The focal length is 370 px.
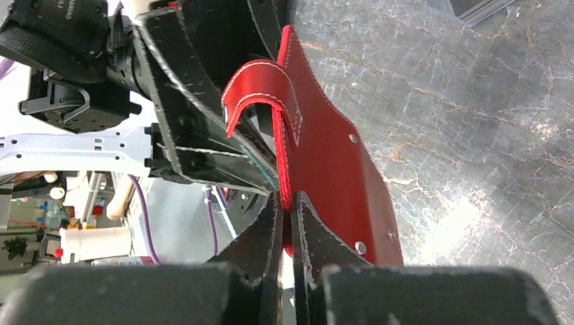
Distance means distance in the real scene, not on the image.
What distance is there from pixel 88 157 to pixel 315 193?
41.7cm

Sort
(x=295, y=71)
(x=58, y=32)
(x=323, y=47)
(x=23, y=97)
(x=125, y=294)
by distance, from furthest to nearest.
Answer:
(x=323, y=47) → (x=23, y=97) → (x=58, y=32) → (x=295, y=71) → (x=125, y=294)

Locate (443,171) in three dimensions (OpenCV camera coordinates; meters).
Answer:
(0.146, 0.009, 0.339)

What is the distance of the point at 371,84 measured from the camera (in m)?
0.412

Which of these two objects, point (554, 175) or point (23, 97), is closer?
point (554, 175)

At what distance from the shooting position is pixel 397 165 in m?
0.379

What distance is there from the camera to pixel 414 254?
0.357m

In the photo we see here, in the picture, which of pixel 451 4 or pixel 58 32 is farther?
pixel 451 4

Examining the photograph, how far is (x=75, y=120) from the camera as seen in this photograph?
308 millimetres

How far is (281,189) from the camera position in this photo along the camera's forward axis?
13.1cm

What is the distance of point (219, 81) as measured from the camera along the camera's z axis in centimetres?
22.8

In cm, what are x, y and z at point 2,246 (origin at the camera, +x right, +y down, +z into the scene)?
(-369.9, 109.0, 479.0)

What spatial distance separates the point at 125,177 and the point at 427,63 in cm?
90.4

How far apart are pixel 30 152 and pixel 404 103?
443mm

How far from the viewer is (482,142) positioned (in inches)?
12.35

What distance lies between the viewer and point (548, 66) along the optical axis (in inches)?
10.96

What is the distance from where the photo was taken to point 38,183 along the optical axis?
34.45 inches

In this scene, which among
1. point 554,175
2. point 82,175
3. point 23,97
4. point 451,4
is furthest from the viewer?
point 82,175

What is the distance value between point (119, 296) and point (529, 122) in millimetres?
331

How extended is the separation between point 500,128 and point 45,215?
225.49 inches

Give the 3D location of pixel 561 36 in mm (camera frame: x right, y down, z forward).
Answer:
(210, -96, 273)

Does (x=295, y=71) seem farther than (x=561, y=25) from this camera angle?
No

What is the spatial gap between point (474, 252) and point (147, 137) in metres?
0.426
